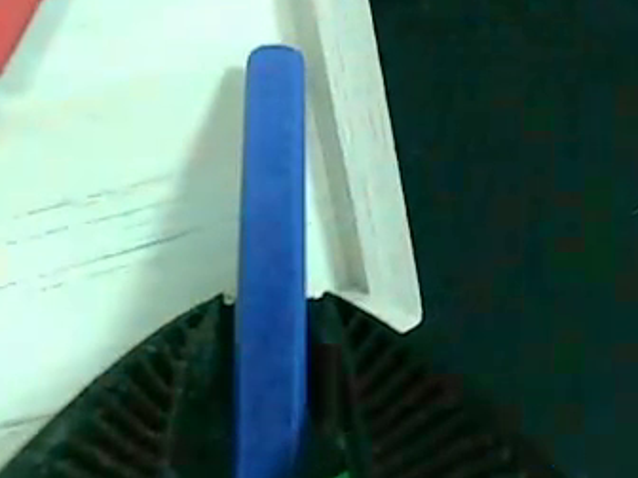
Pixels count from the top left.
How far does the spot at (4, 61) lie from the point of view of this shot? In cm, please. Reply in plain English.
The spot at (4, 61) sits about 12.1 cm away.
Can you tell how far the bare tray floor near (112, 184) is from the camera? In cm, please. Reply in plain English.
13.6 cm, roughly.
Camera distance of the spot at (431, 177)? In cm, please. Reply in plain English.
The depth is 16.8 cm.
